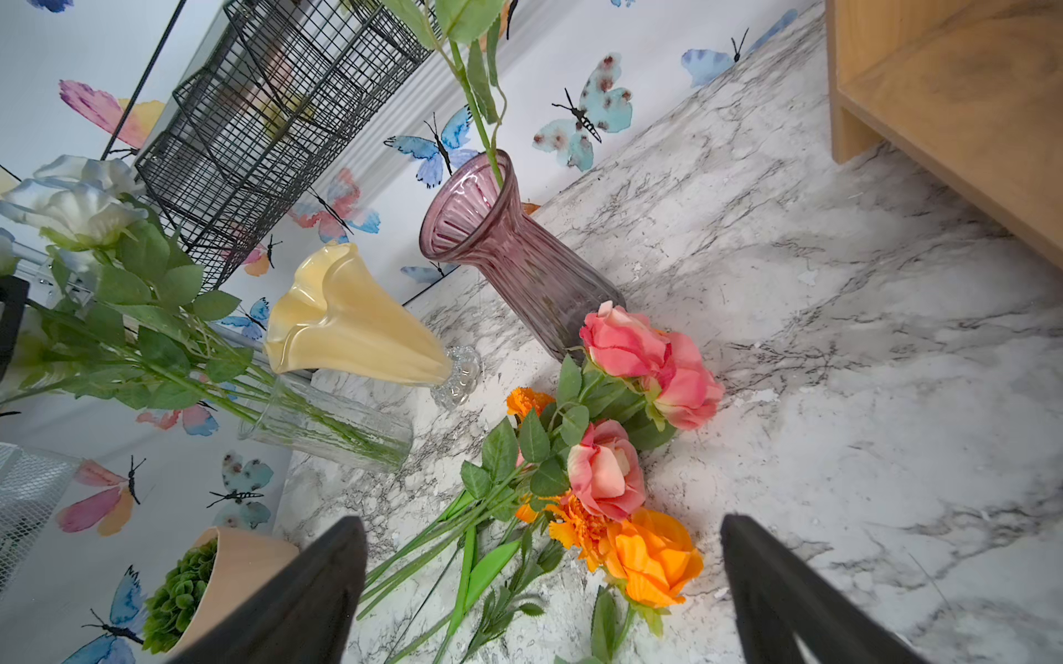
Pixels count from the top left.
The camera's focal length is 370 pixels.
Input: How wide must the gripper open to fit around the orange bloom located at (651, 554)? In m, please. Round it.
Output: Somewhere near 0.06 meters.
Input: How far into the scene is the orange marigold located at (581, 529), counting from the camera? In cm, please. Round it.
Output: That's 29 centimeters.
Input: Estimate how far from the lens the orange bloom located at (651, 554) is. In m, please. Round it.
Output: 0.26 meters, roughly.
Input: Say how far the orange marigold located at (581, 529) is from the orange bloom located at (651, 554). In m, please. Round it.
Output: They're about 0.06 meters apart.
